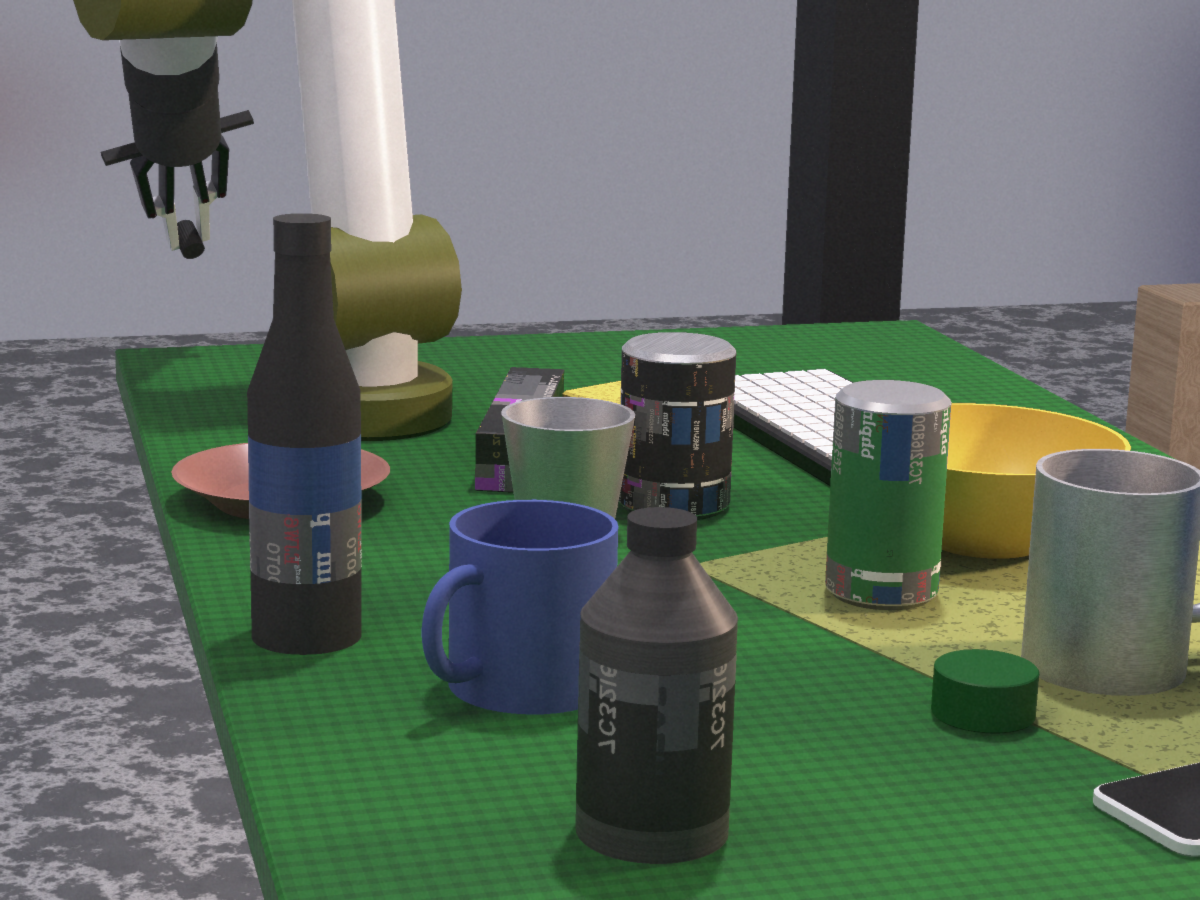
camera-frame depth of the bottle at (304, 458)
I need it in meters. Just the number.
1.18
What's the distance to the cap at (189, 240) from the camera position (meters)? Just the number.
1.89
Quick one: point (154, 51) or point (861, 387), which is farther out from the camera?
point (154, 51)
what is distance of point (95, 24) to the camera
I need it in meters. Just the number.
1.63
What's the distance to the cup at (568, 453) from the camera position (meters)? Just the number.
1.38
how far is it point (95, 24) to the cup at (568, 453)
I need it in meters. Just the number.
0.53
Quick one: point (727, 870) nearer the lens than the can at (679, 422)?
Yep
